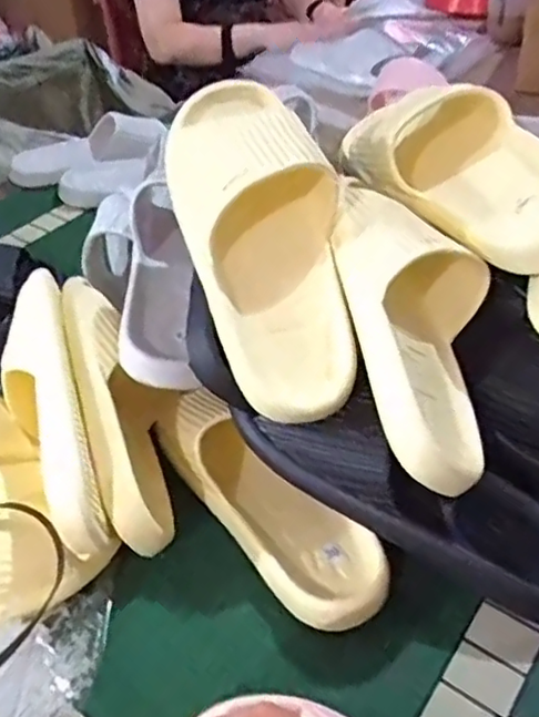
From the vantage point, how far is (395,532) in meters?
0.45

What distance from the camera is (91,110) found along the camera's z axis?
144.8 cm

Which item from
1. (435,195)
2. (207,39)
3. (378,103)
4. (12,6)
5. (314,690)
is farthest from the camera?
(12,6)

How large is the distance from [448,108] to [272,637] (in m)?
0.39

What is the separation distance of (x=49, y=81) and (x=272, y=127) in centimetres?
108.0

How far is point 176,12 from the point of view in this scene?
1383mm

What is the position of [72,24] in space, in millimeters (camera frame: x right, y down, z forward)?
(-700, -1187, 2399)

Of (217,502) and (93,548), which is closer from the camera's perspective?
(93,548)

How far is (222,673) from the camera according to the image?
438 mm

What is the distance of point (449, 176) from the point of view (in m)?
0.53

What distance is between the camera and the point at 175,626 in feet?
1.52

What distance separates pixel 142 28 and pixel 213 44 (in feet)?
0.61

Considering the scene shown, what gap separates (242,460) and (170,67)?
115.2cm

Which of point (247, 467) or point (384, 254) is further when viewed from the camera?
point (247, 467)

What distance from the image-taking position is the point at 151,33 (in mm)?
1408

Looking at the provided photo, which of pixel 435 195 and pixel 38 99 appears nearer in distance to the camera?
pixel 435 195

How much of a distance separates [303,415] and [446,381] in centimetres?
10.0

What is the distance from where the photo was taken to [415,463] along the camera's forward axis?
40.7 cm

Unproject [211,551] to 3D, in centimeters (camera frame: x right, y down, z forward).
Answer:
(-4.1, 13.5, 49.8)

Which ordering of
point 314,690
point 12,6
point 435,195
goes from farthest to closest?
point 12,6 > point 435,195 > point 314,690

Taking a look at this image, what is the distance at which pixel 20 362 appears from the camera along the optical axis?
489 mm

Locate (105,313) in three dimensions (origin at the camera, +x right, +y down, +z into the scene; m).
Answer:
(-0.129, -0.036, 0.544)

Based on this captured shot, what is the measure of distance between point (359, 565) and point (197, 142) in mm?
305
